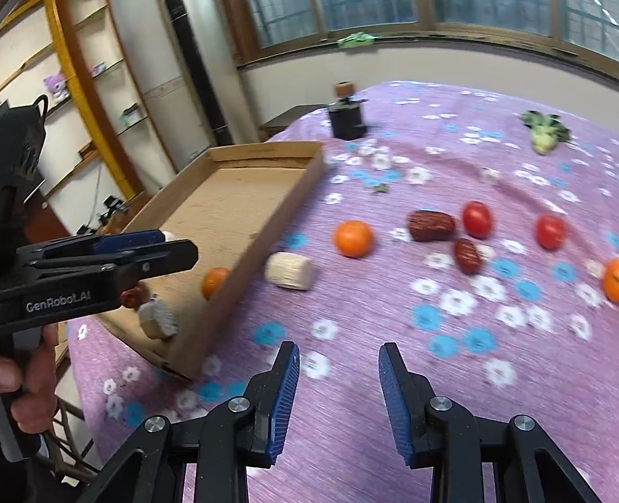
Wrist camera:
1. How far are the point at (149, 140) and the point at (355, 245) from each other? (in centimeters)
209 cm.
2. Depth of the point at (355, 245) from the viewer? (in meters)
0.23 m.
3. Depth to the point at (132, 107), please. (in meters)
1.49 m.
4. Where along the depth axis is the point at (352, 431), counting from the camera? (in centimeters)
14 cm.
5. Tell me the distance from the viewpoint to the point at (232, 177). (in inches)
16 in.
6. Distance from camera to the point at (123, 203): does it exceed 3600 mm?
No.
